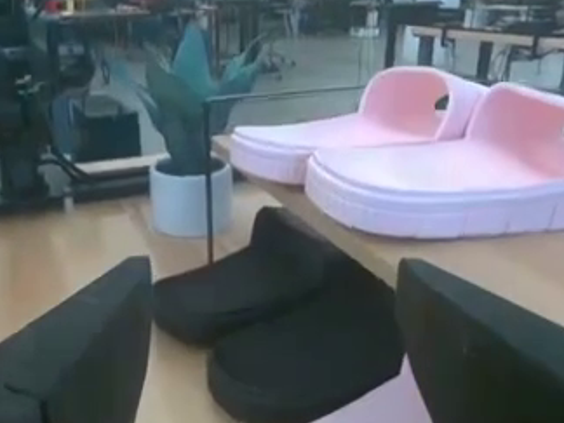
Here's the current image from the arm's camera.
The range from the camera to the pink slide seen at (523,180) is 288 mm.
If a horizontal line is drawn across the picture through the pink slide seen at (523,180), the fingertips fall below it.
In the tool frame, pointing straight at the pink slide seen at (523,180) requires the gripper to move down.
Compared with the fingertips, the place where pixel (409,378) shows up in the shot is lower.
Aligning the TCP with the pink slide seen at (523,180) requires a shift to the right.
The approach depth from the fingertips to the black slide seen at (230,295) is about 320 mm.
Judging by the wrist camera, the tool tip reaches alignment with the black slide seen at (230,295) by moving down.
